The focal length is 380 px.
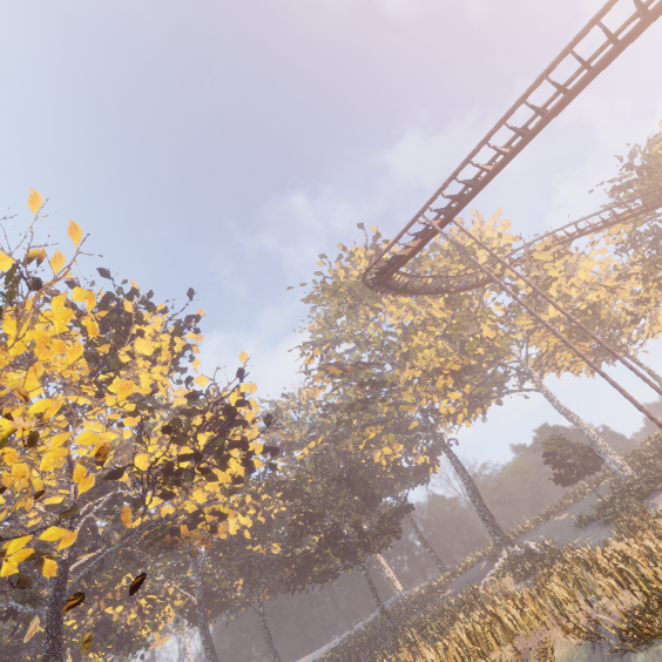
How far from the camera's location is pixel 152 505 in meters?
22.0

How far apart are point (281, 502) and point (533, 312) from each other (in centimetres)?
4617

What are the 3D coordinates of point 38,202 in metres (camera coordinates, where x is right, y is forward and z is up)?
(-6.54, 8.13, 2.89)

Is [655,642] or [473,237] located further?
[473,237]

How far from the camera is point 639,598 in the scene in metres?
11.9

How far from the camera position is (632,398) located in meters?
11.9

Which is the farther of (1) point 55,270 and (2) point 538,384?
(2) point 538,384

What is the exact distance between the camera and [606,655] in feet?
37.8

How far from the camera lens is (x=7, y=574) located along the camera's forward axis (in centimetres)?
854

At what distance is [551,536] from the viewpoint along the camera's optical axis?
1453 inches

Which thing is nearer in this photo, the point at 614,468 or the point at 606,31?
the point at 606,31

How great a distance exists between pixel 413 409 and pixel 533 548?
1659 centimetres

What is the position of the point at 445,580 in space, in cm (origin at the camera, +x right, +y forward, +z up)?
(1369, 4633, -2975)

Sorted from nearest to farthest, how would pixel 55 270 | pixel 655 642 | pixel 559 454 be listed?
pixel 55 270 → pixel 655 642 → pixel 559 454

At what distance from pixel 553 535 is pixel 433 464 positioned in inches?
794

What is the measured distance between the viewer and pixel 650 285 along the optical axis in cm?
3315

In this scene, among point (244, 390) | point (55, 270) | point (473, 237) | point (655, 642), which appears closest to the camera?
point (55, 270)

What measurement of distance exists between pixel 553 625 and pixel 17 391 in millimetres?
18018

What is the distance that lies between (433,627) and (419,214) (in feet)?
93.6

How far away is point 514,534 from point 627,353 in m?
24.6

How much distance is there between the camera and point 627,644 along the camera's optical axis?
10.2m

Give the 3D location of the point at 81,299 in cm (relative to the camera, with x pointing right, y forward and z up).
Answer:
(-546, 805, 70)

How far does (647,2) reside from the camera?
41.6ft
